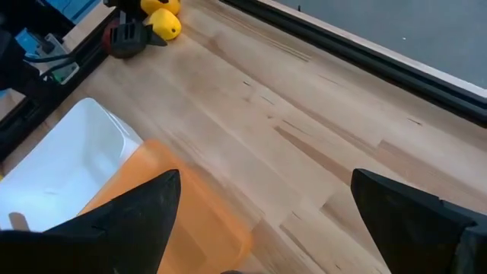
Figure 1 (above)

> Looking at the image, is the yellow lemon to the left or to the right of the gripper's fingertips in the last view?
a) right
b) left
b
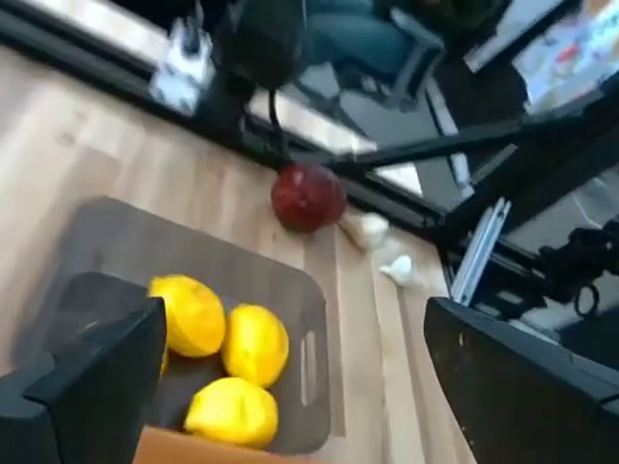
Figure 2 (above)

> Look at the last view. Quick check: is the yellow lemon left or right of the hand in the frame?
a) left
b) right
a
